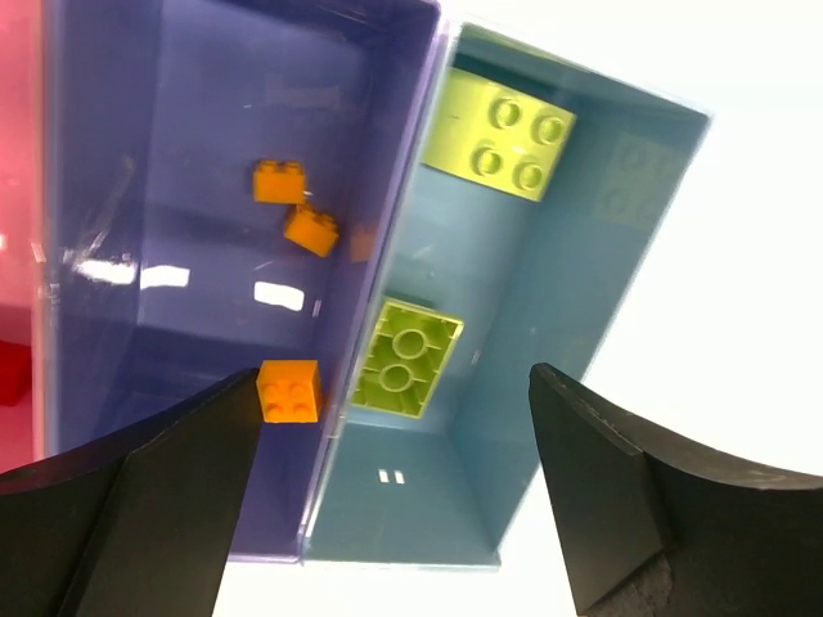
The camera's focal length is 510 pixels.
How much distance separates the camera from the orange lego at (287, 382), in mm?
144 mm
